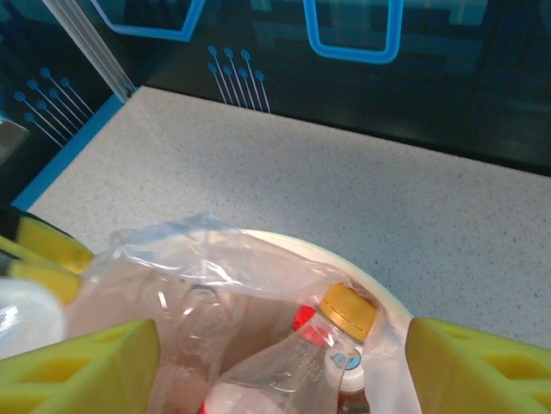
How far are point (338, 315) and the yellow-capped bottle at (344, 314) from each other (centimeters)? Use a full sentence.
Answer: Point (338, 315) and the yellow-capped bottle at (344, 314) sit about 0.3 cm from each other.
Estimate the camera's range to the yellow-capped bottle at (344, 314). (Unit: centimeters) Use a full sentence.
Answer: The camera is separated from the yellow-capped bottle at (344, 314) by 17.2 cm.
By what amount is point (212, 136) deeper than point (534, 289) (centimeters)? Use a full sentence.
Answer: The depth of point (212, 136) exceeds that of point (534, 289) by 26.5 cm.
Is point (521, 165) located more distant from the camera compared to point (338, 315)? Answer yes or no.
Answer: Yes
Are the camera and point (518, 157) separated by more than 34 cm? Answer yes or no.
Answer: Yes
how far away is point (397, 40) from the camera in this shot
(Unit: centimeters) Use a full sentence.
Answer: From the lens, point (397, 40) is about 43.5 cm away.
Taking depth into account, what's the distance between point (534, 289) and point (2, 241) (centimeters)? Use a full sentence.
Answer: The distance separating point (534, 289) and point (2, 241) is roughly 52.4 cm.
